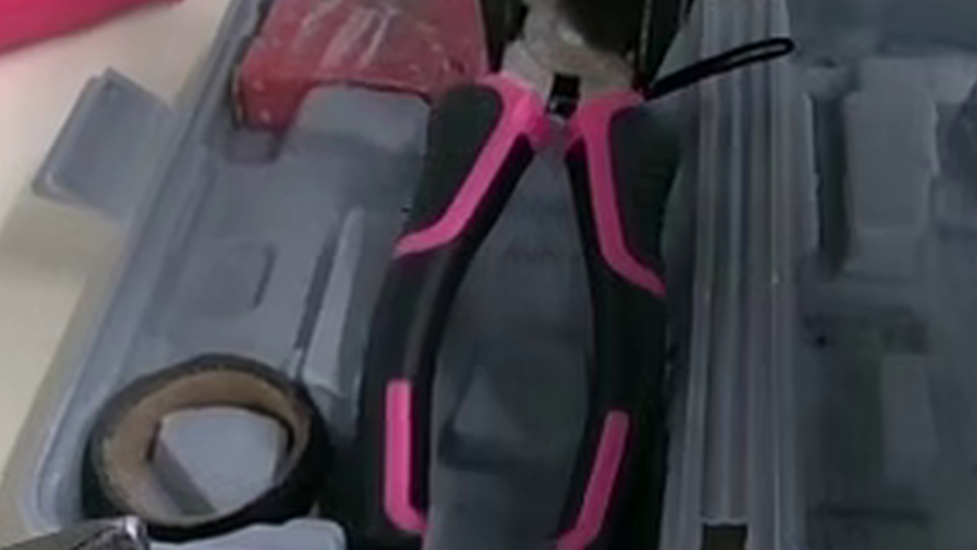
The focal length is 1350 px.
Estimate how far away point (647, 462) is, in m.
0.229
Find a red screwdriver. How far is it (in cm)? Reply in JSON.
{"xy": [8, 1], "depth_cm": 34.0}
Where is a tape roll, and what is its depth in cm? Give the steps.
Position in the image: (121, 486)
Opposite edges: (85, 476), (318, 420)
Span in pixels = √((318 - 85)² + (476 - 420)²) = 240 px
Physical span ≈ 4.1 cm
Distance = focal length × physical span / span in pixels = 1350 × 4.1 / 240 = 23.1 cm
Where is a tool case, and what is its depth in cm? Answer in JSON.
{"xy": [889, 384], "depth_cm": 24.9}
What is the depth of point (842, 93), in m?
0.301
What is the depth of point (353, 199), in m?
0.289
